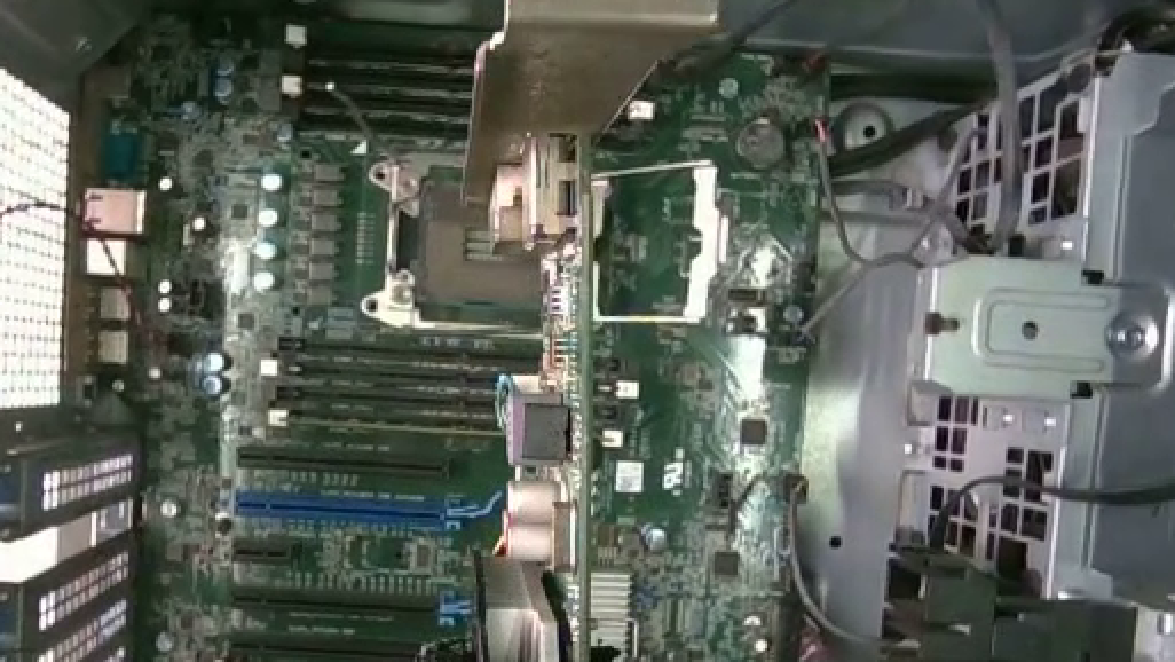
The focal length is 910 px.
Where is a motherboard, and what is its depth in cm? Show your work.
Position in the image: (326, 349)
Endpoints: (99, 384), (801, 434)
Apparent size = √((801 - 99)² + (434 - 384)²) = 704 px
True size ≈ 30.1 cm
Distance from the camera = focal length · true size / apparent size = 910 · 30.1 / 704 = 38.9 cm
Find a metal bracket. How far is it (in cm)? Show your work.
Position in the image: (1013, 328)
Endpoints: (1041, 396), (1046, 261)
Apparent size = √((1046 - 1041)² + (396 - 261)²) = 135 px
True size ≈ 4.7 cm
Distance from the camera = focal length · true size / apparent size = 910 · 4.7 / 135 = 31.7 cm
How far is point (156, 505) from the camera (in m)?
0.390
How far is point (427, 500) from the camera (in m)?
0.389
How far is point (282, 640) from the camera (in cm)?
39.2
